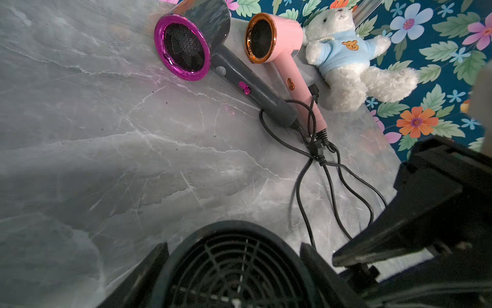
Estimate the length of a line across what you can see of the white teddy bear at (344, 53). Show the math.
True size: about 27.4 cm
Edge pixels: (314, 17), (384, 101)
Apparent size = sqrt((384 - 314)^2 + (101 - 17)^2) = 109 px
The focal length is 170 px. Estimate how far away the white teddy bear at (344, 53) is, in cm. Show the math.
Distance = focal length * true size / apparent size = 170 * 27.4 / 109 = 42.7 cm
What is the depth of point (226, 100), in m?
0.281
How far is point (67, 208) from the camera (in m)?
0.147
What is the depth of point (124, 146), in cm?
18.6
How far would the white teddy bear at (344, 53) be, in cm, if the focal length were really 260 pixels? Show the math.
Distance = focal length * true size / apparent size = 260 * 27.4 / 109 = 65.4 cm
